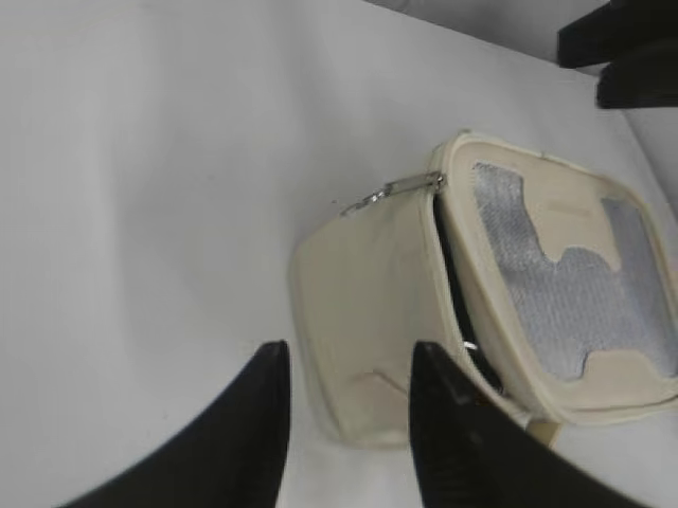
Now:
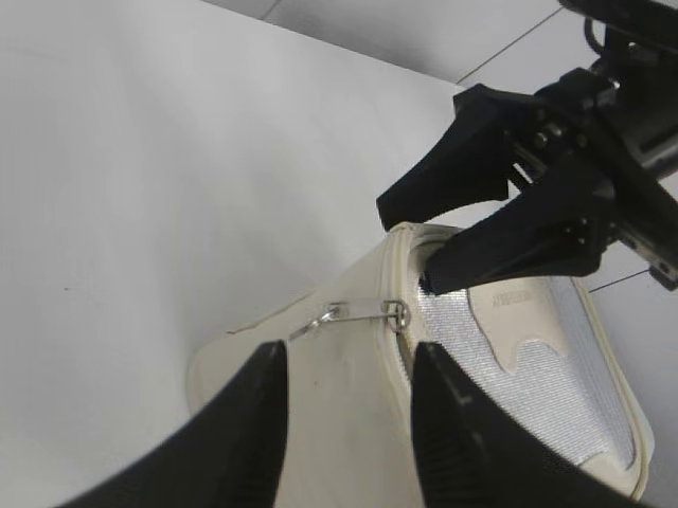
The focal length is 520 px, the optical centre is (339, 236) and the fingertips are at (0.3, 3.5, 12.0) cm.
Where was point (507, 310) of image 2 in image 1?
[561, 216]
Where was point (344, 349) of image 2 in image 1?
[395, 217]
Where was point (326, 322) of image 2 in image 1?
[383, 196]
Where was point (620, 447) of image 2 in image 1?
[667, 359]
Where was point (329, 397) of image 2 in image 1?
[380, 257]
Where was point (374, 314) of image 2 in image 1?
[419, 184]
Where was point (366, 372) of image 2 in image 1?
[408, 231]
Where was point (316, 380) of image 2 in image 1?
[368, 245]
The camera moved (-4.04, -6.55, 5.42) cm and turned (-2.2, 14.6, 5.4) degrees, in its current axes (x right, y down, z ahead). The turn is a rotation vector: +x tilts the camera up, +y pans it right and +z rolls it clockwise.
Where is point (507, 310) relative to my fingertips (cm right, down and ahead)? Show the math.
Same point in image 1: (561, 216)
Lens distortion: small
With the camera's turn undone = (561, 216) rotated by (2.2, -14.6, -5.4) degrees = (414, 185)
Shift in y = 185 - 310 = -125 px
Pixels from centre = 185 - 236 = -51 px
Depth = (focal length * move down - pixels from centre * move ahead) / shift = (520 * (-6.55) - (-51) * 5.42) / (-125) = (-3406 - (-276.42)) / (-125) = -3129.58 / (-125) = 25.0 cm
Right of the camera = (x - centre x) * depth / focal length = (507 - 339) * 25.0 / 520 = 8.1 cm
Down from the camera = (y - centre y) * depth / focal length = (310 - 236) * 25.0 / 520 = 3.6 cm
Offset = (right, down, depth) - fingertips = (8.1, 3.6, 25.0) - (0.3, 3.5, 12.0) = (7.8, 0.1, 13.0) cm
Between the fingers? no
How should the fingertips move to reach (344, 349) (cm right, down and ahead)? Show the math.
Same point in image 1: (395, 217)
Lens distortion: small
With the camera's turn undone = (395, 217) rotated by (2.2, -14.6, -5.4) degrees = (259, 198)
Shift in y = 198 - 349 = -151 px
Pixels from centre = 198 - 236 = -38 px
Depth = (focal length * move down - pixels from centre * move ahead) / shift = (520 * (-6.55) - (-38) * 5.42) / (-151) = (-3406 - (-205.96)) / (-151) = -3200.04 / (-151) = 21.2 cm
Right of the camera = (x - centre x) * depth / focal length = (344 - 339) * 21.2 / 520 = 0.2 cm
Down from the camera = (y - centre y) * depth / focal length = (349 - 236) * 21.2 / 520 = 4.6 cm
Offset = (right, down, depth) - fingertips = (0.2, 4.6, 21.2) - (0.3, 3.5, 12.0) = (-0.1, 1.1, 9.2) cm
Between the fingers? no
